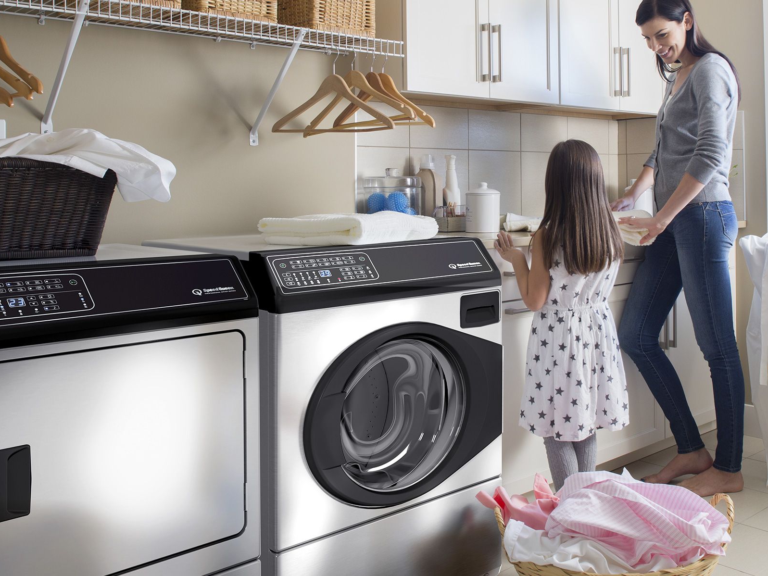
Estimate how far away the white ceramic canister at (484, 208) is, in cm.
249.4
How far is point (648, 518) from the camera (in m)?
1.70
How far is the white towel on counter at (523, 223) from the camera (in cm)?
250.8
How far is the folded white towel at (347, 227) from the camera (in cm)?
180.5
